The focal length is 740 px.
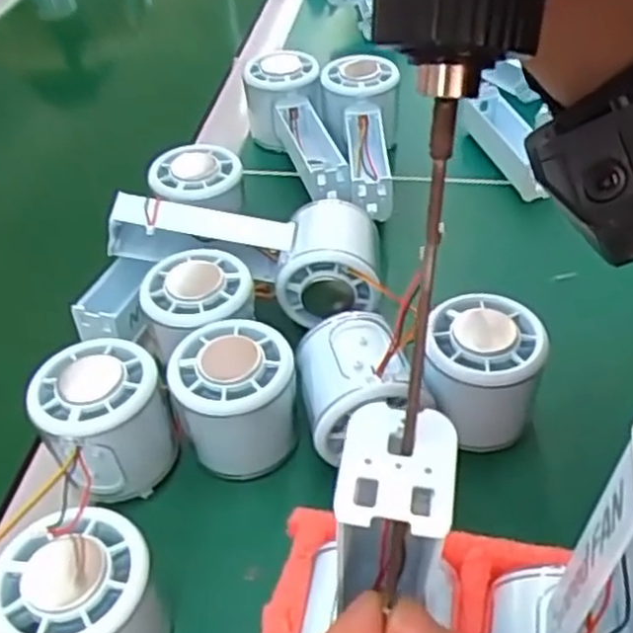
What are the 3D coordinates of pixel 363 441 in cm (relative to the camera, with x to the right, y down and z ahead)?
(1.1, 3.0, 17.5)

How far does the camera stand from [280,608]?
0.893 feet

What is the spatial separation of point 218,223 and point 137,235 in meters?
0.049

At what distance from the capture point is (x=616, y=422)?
0.382 m

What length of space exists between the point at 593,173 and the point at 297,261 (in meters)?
0.229

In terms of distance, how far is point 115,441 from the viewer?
326 mm

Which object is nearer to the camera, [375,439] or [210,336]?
[375,439]

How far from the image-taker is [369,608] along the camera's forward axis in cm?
18.8

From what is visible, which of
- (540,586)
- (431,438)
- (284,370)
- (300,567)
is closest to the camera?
(431,438)

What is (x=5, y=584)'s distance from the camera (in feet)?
0.889

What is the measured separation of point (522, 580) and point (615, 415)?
0.165 metres

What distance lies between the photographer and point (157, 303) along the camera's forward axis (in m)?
0.381

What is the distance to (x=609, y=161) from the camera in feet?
0.606

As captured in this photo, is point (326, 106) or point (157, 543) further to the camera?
point (326, 106)

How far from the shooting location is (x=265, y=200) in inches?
22.65

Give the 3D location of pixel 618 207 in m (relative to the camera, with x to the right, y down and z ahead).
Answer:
(0.075, -0.027, 0.183)

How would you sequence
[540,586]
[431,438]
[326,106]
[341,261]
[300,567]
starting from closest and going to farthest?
[431,438]
[540,586]
[300,567]
[341,261]
[326,106]

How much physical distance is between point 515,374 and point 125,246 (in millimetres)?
222

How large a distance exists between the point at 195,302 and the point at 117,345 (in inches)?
1.75

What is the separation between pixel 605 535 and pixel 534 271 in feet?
0.896

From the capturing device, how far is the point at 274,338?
35.2 cm

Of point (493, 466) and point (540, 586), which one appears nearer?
point (540, 586)

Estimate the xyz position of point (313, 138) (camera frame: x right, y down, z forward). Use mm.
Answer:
(-2, -129, 540)
